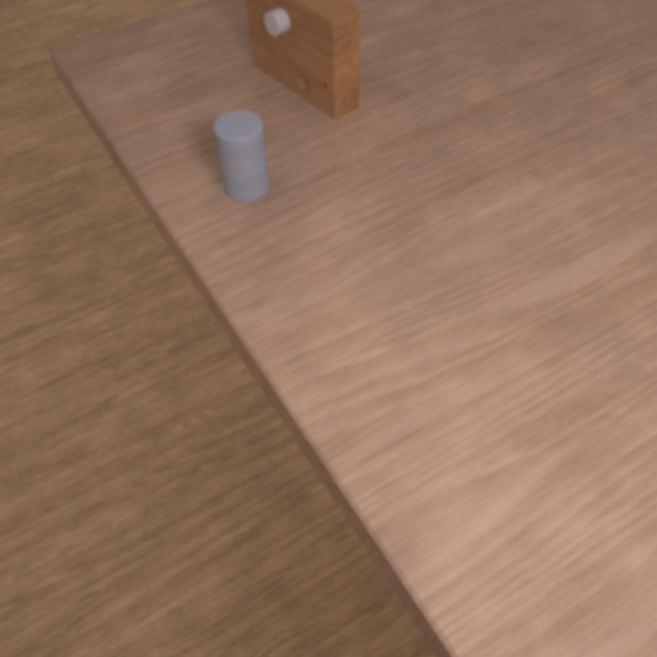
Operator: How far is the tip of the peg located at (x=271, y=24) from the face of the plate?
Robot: Approximately 1.1 centimeters.
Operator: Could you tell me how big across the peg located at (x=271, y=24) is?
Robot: Approximately 1.7 centimeters.
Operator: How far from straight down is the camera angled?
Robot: Approximately 37 deg.
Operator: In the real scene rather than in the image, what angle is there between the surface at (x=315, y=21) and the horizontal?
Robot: Approximately 89 deg.
